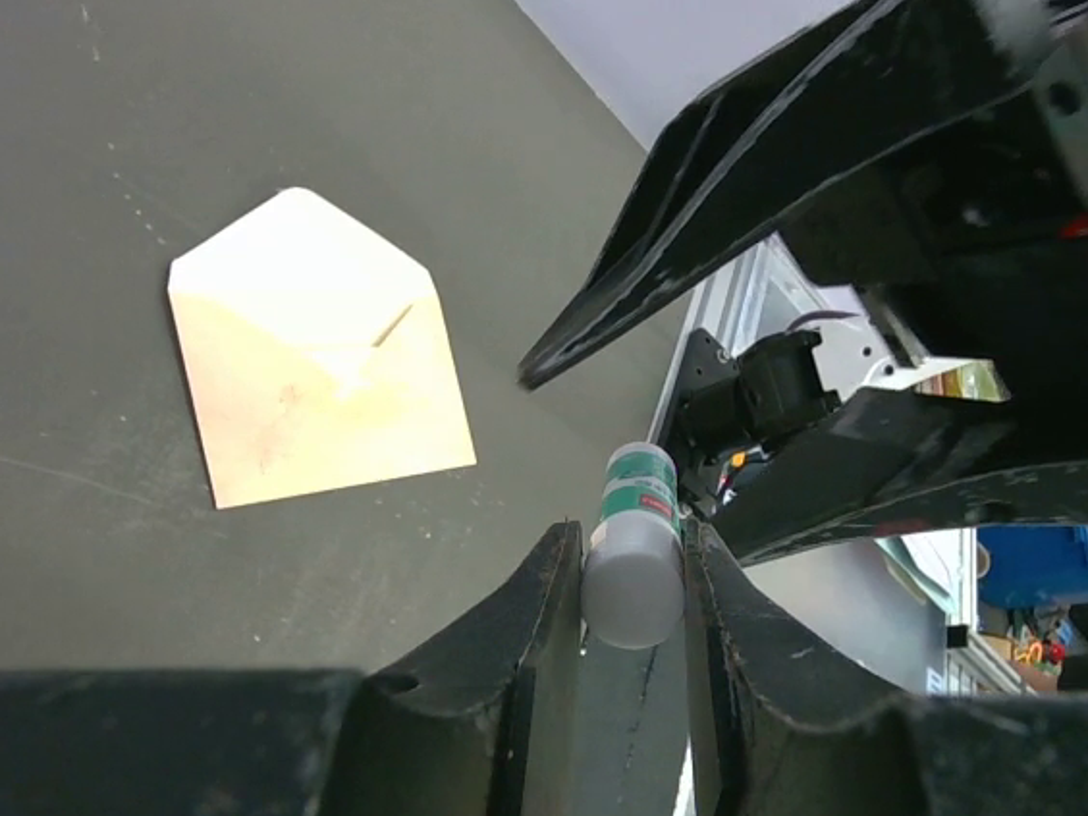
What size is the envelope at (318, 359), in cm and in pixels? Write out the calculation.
Actual size ≈ 17.5 cm
Endpoints: (281, 193), (346, 485)
Size in the image = sqrt((346 - 281)^2 + (485 - 193)^2) = 299 px
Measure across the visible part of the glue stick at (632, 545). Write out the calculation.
Actual size ≈ 1.6 cm
Endpoints: (590, 548), (679, 543)
Size in the image = sqrt((679 - 590)^2 + (548 - 543)^2) = 89 px
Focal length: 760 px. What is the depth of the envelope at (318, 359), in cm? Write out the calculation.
Distance = focal length * actual size / size in the image = 760 * 17.5 / 299 = 44.5 cm
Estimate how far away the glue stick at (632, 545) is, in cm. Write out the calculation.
Distance = focal length * actual size / size in the image = 760 * 1.6 / 89 = 13.7 cm
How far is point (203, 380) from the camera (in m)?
0.380
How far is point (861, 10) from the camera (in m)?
0.127
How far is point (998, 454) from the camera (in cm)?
16.1
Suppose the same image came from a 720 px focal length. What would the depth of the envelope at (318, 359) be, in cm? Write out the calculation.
Distance = focal length * actual size / size in the image = 720 * 17.5 / 299 = 42.1 cm
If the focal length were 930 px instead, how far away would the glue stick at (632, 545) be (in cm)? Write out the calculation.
Distance = focal length * actual size / size in the image = 930 * 1.6 / 89 = 16.7 cm
